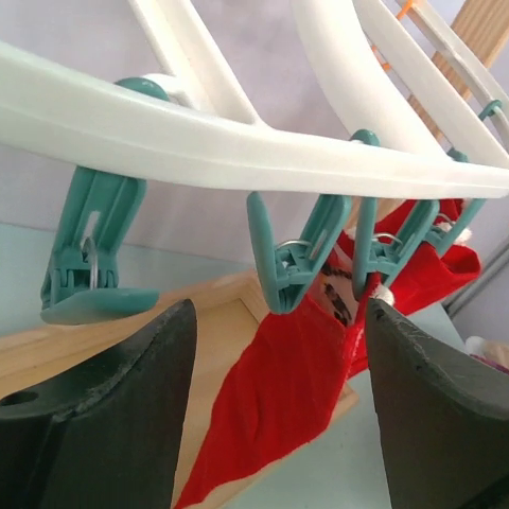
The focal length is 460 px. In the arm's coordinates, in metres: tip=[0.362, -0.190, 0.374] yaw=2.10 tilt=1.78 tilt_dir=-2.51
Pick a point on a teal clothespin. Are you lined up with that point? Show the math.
Teal clothespin: pixel (291, 260)
Spot straight below the gripper: (280, 310)
Gap right in the picture ≈ -0.003 m
Gap up in the picture ≈ 0.009 m
Picture right, in the arm's axes = (cos(yaw), sin(yaw)) = (cos(2.10), sin(2.10)) = (-0.505, 0.863)
Picture up, in the arm's axes = (-sin(yaw), cos(yaw)) = (-0.863, -0.505)
Move = gap right × picture right + gap up × picture up = -0.003 × (-0.505, 0.863) + 0.009 × (-0.863, -0.505) = (-0.006, -0.007) m
New position = tip + move = (0.362, -0.190) + (-0.006, -0.007) = (0.356, -0.197) m
Distance to move = √((-0.006)² + (-0.007)²) = 0.009 m
Lined up (within 0.02 m)? 0.009 < 0.02, so yes
